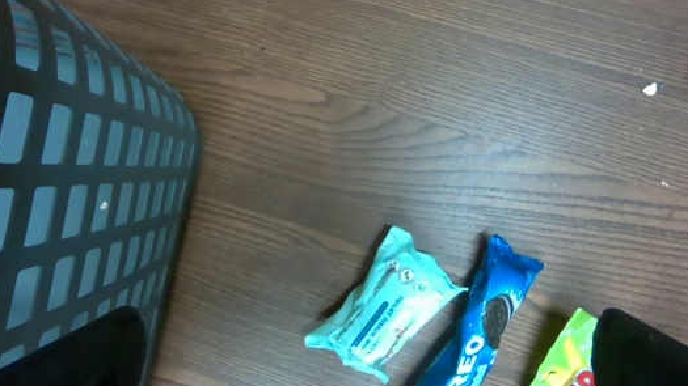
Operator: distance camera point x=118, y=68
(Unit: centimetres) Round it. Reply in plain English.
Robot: I'd say 24cm.
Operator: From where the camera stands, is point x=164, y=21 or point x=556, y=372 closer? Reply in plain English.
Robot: Point x=556, y=372, by the look of it.
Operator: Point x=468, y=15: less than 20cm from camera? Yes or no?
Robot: No.
